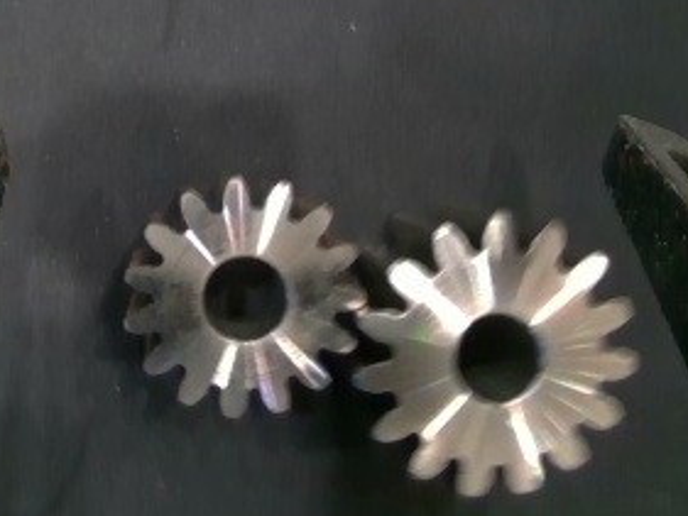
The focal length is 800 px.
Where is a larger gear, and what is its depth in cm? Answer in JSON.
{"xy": [495, 348], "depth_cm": 14.4}
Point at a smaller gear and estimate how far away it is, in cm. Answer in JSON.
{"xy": [243, 299], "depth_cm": 15.3}
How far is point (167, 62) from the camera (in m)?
0.161
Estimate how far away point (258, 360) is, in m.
0.141
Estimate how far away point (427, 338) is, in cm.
13.7
